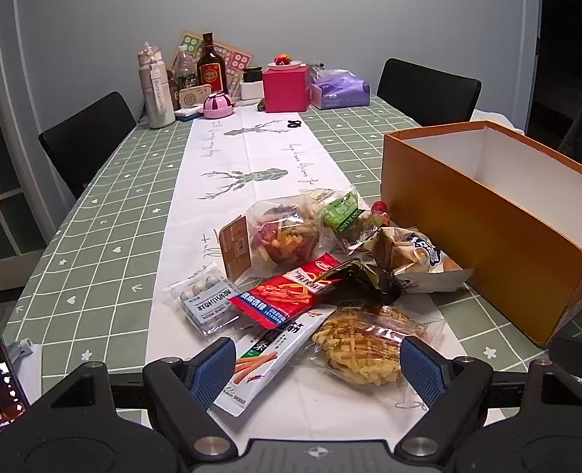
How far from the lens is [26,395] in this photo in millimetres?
263

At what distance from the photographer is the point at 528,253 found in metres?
0.266

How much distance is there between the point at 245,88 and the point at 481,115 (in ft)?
2.845

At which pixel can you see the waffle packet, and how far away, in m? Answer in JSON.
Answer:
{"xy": [363, 350], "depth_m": 0.269}

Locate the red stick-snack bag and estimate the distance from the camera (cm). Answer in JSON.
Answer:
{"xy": [287, 293], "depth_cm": 33.8}

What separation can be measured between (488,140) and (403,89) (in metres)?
0.569

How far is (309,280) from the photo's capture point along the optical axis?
1.182 feet

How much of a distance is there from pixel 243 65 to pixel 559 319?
46.58 inches

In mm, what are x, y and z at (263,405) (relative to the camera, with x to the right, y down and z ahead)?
(-24, 136, 262)

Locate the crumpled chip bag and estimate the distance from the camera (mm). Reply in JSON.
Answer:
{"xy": [415, 255], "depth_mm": 320}

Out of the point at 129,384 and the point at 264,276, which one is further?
the point at 264,276

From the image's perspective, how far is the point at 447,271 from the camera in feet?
1.049

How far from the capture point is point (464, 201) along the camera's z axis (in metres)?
0.329

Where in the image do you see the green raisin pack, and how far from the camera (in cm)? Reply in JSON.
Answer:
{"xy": [339, 213], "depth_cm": 40.7}

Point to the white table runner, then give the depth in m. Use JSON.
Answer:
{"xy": [259, 165], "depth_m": 0.648}

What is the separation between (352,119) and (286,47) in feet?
1.614

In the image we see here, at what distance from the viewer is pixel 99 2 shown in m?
0.897

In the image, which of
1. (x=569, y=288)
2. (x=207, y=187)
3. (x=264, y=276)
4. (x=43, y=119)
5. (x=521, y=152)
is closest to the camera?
(x=569, y=288)

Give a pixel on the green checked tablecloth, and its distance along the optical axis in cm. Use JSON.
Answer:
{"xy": [93, 246], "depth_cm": 48.2}

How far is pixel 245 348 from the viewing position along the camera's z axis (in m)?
0.298

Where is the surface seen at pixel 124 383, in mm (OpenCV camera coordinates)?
(-50, 42, 89)

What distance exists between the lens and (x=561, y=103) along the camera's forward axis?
2306 mm

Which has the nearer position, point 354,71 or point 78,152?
point 78,152
